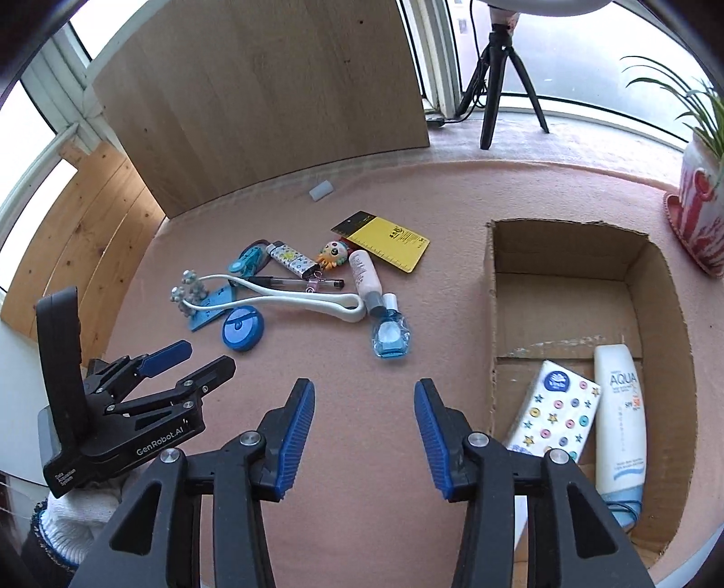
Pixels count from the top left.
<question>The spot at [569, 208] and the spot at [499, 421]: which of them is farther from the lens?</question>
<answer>spot at [569, 208]</answer>
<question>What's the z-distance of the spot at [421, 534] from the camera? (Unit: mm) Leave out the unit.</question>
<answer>154</answer>
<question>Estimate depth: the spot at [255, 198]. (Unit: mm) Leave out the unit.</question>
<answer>401</answer>
